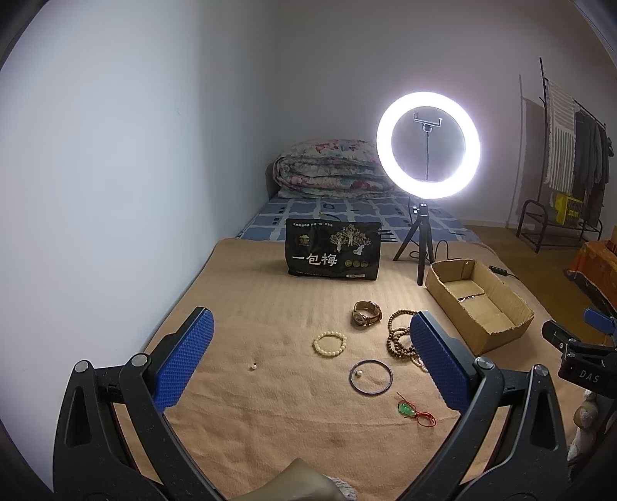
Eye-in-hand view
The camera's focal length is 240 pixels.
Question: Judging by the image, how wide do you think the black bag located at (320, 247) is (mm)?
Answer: 142

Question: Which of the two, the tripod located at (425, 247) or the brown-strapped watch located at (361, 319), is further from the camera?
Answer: tripod

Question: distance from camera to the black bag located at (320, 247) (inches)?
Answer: 23.2

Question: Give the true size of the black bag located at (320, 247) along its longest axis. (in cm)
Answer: 23.6

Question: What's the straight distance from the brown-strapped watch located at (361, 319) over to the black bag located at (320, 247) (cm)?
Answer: 21.3

